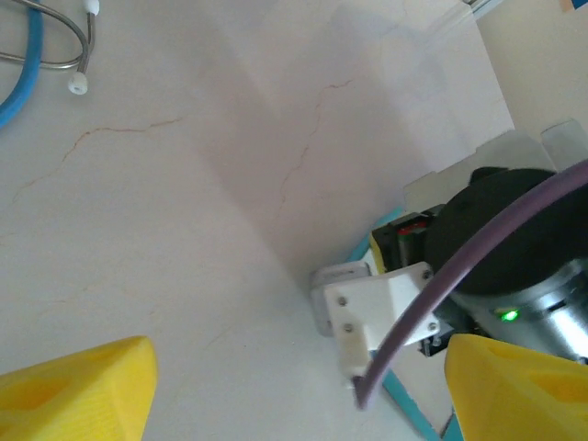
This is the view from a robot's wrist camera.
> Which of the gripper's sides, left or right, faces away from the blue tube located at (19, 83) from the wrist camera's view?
right
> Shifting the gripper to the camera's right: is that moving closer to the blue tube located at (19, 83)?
no
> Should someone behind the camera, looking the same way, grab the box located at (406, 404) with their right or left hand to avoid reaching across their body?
right
